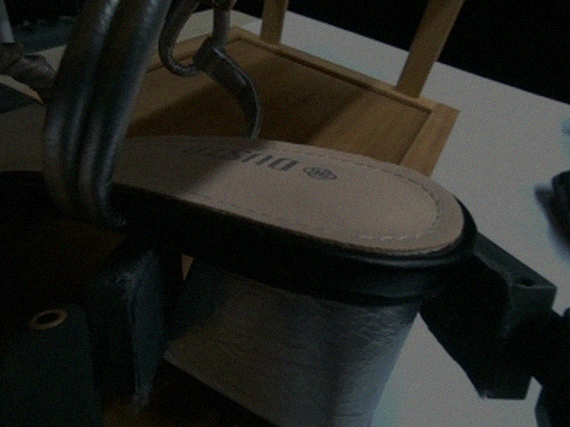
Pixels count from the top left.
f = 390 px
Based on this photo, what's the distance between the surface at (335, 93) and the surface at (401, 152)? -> The distance from the surface at (335, 93) to the surface at (401, 152) is 84 mm.
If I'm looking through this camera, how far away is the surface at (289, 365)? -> Relative to the camera, the surface at (289, 365) sits at a depth of 73 mm.
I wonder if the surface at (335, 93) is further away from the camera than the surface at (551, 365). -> Yep.
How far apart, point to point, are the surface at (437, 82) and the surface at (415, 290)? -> distance from the surface at (437, 82) to the surface at (415, 290) is roughly 380 mm
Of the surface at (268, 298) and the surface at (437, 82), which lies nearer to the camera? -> Depth-wise, of the surface at (268, 298) and the surface at (437, 82), the nearer is the surface at (268, 298).
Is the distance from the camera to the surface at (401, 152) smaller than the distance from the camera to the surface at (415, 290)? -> Nope.
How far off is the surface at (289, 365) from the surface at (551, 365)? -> The distance separating the surface at (551, 365) and the surface at (289, 365) is roughly 45 mm.
